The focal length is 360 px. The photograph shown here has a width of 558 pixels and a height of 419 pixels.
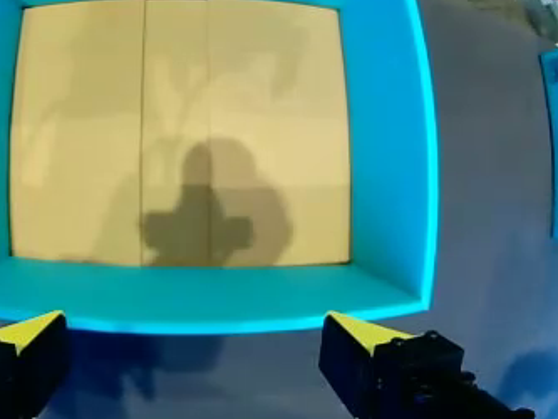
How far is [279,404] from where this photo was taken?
37.6cm

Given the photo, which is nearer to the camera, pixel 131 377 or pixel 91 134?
pixel 91 134

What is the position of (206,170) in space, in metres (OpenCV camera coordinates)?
(-0.068, -0.037, 0.331)

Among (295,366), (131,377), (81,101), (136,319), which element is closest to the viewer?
(136,319)

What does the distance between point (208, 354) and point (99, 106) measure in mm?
280

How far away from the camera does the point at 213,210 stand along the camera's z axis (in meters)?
0.34

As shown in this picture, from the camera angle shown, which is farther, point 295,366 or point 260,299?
point 295,366

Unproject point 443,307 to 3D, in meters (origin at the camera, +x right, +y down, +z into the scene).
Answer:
(0.220, 0.127, 0.419)

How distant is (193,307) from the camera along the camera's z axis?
0.757 ft

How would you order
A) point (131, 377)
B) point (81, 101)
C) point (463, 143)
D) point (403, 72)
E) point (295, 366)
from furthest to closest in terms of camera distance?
point (463, 143) > point (295, 366) > point (131, 377) > point (81, 101) > point (403, 72)

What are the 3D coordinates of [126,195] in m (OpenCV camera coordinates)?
(-0.144, -0.013, 0.315)

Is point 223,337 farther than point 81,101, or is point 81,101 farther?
point 223,337

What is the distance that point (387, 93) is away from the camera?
0.925 ft

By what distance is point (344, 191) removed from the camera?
0.37 metres

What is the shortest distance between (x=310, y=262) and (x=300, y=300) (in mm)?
109

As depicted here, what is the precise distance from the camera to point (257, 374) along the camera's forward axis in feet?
1.20

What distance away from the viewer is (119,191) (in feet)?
1.03

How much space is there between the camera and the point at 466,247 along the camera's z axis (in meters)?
0.42

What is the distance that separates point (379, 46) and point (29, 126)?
0.35 metres

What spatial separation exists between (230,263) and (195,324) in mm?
138

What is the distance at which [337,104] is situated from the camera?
1.177 ft

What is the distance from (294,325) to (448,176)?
294mm

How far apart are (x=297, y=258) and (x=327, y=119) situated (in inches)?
5.68
